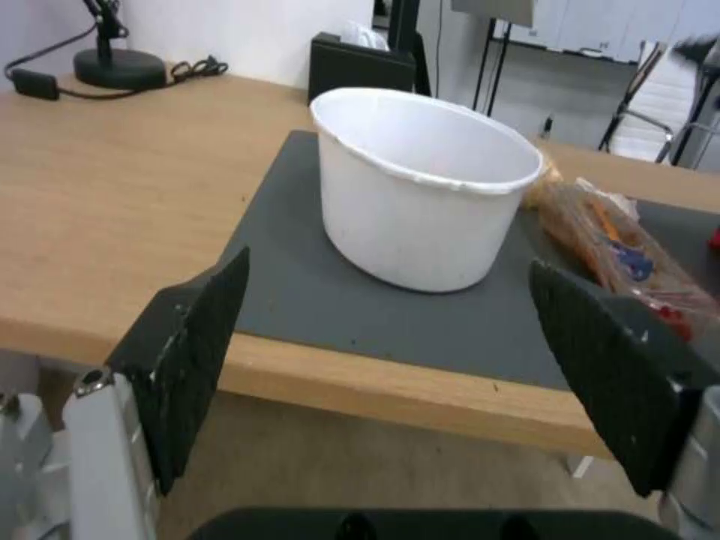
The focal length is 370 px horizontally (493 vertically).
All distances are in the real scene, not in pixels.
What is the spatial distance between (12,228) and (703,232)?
34.96 inches

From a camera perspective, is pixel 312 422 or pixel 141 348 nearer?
pixel 141 348

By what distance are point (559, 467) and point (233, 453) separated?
42.05 inches

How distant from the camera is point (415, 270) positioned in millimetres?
334

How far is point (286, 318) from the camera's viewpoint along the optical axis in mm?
299

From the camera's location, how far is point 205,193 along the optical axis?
0.423 meters

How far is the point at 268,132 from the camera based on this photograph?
59.9 cm

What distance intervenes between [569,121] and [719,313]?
312.4 centimetres

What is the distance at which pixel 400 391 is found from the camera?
0.272 m

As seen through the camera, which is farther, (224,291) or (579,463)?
(579,463)

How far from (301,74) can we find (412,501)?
3.053 feet

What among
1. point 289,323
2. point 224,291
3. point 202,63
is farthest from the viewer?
point 202,63

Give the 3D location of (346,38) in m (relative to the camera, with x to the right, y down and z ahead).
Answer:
(-0.026, -0.350, 0.731)

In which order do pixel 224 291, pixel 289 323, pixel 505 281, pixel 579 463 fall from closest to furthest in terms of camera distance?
pixel 224 291 → pixel 289 323 → pixel 505 281 → pixel 579 463

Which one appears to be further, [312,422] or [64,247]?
[312,422]

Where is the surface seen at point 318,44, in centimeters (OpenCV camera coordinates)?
(-7.7, -31.6, 67.8)

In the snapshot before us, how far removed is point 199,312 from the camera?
95 mm

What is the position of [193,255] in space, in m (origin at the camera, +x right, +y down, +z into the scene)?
(-0.156, -0.011, 0.340)

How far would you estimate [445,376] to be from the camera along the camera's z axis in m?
0.283

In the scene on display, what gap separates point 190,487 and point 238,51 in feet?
2.910

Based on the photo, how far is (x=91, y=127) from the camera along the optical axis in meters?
0.500

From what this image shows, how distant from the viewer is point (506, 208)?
32.7cm

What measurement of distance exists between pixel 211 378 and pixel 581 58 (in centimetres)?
345.2
